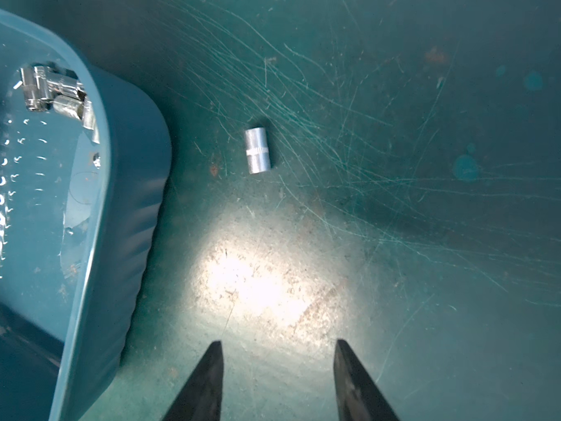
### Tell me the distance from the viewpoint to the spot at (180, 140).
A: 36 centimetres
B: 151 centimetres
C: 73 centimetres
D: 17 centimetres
D

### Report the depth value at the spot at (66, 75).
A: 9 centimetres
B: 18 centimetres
B

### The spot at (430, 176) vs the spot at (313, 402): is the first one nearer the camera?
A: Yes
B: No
A

